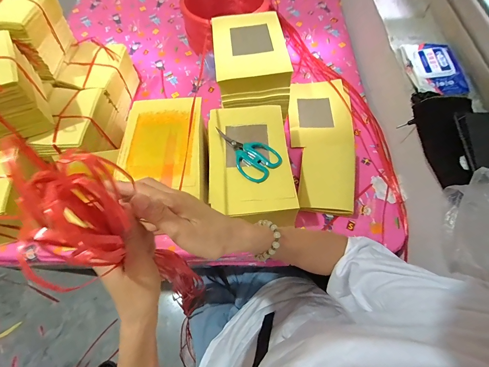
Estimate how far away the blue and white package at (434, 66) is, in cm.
55.8
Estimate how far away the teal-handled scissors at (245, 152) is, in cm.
52.4
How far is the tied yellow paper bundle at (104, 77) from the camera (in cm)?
68.6
